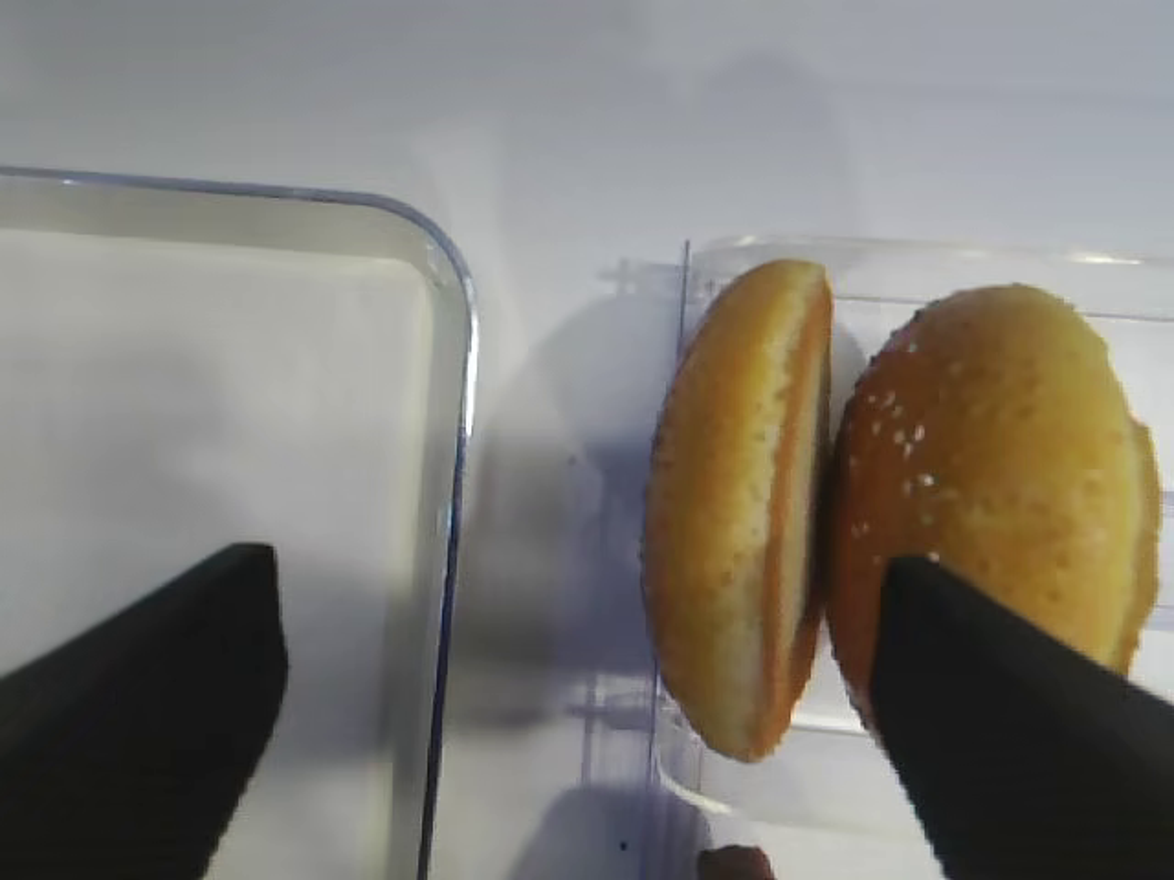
[INFO] camera depth of the seeded bun near 740,444 (cm): 14
[INFO] object length the seeded bun near 740,444 (cm): 8
